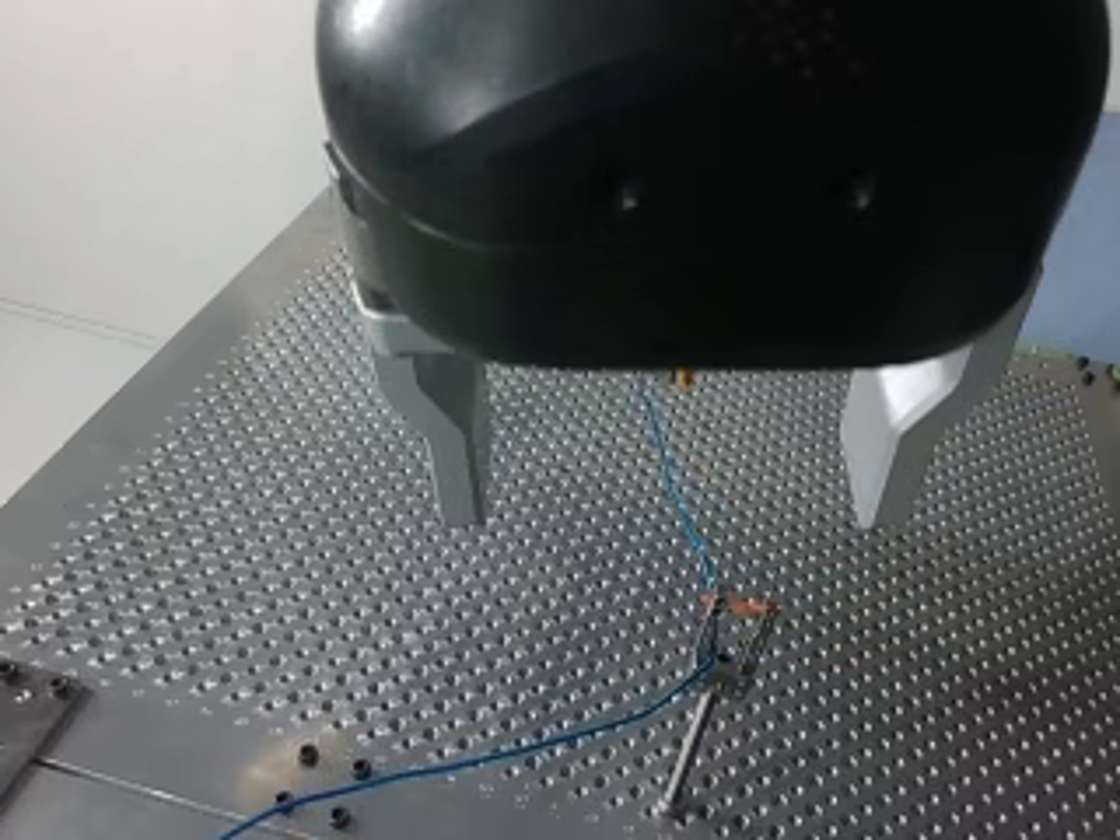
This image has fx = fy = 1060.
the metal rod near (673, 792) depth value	58.3 cm
